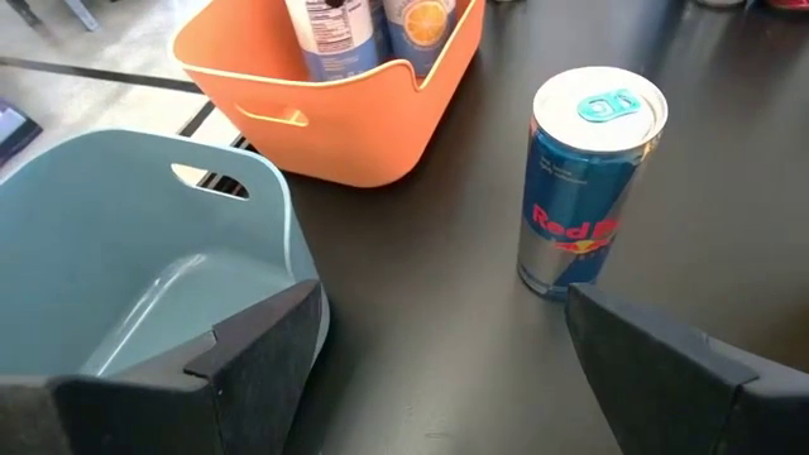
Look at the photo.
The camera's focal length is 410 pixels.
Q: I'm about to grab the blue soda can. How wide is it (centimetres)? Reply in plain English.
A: Roughly 4.7 cm.
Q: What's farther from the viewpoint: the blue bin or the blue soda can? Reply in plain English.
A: The blue bin is the farther one.
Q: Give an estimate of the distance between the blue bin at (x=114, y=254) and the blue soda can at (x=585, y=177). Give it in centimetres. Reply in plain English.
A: 30.5 cm or so.
